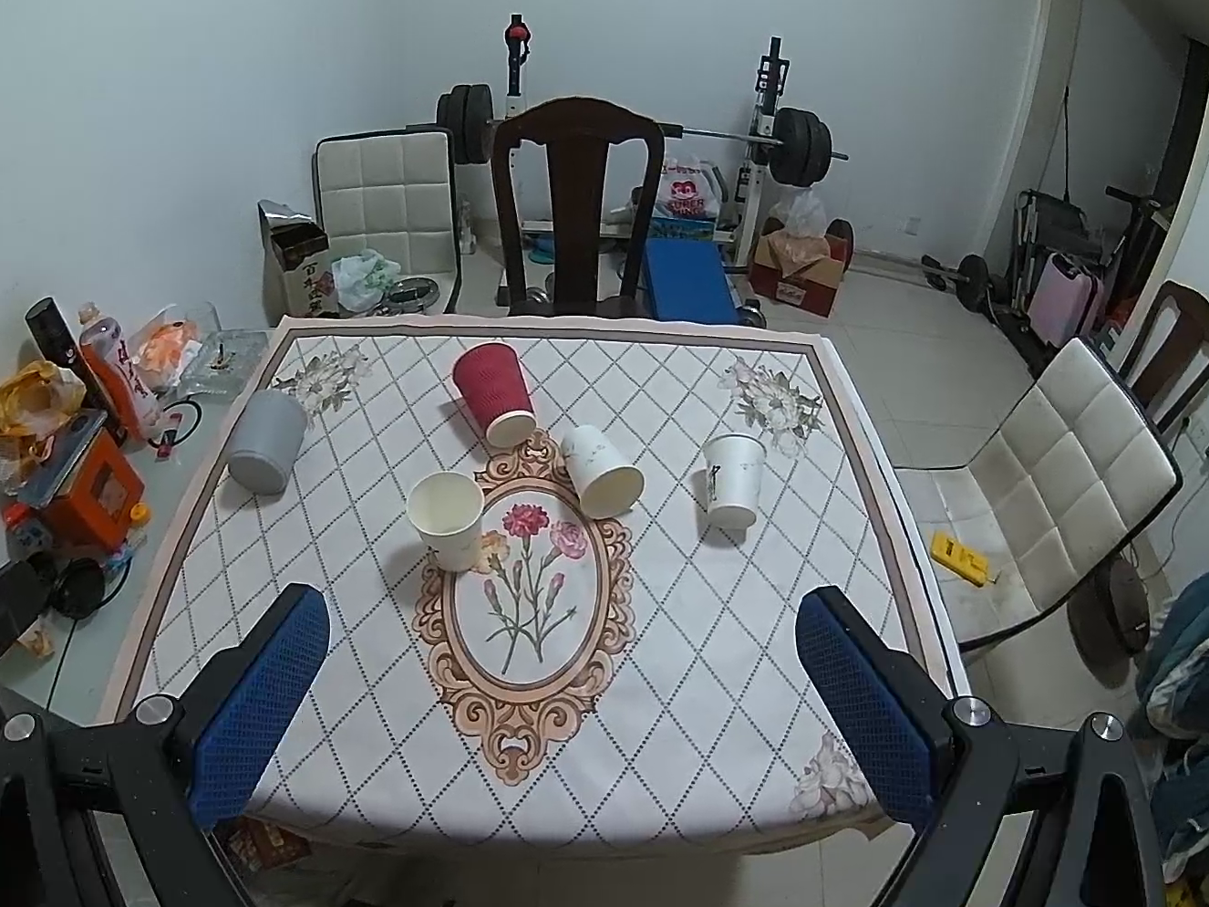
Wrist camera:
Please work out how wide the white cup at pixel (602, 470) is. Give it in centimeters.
Roughly 6.1 cm.
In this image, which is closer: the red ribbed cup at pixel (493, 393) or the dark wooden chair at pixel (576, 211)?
The red ribbed cup.
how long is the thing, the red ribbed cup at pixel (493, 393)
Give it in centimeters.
Roughly 13.2 cm.
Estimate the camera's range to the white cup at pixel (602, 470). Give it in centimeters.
Roughly 56.3 cm.
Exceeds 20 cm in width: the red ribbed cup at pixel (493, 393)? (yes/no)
No.
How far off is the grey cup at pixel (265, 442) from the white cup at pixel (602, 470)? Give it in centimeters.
Roughly 37.8 cm.
